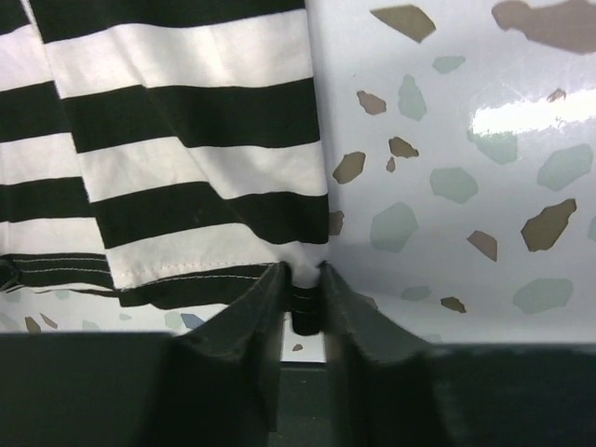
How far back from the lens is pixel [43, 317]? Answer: 22.5 cm
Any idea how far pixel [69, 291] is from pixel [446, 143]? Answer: 21.0 cm
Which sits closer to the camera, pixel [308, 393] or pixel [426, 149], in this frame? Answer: pixel [426, 149]
